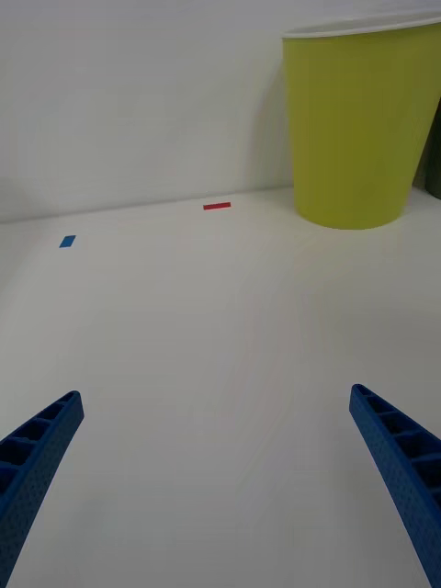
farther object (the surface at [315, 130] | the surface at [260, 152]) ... the surface at [260, 152]
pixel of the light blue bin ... not visible
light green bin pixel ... [358, 129]
